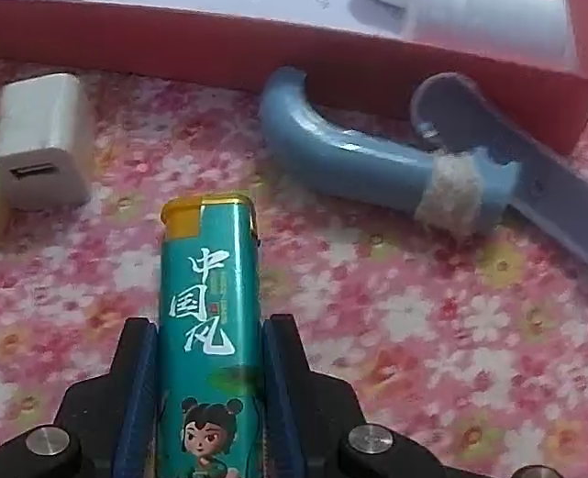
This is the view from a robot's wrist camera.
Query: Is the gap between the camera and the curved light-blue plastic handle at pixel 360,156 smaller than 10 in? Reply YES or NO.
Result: YES.
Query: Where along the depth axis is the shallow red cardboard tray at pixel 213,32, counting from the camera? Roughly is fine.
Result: Approx. 6 in.
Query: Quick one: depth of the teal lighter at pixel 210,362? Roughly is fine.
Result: Approx. 4 in.
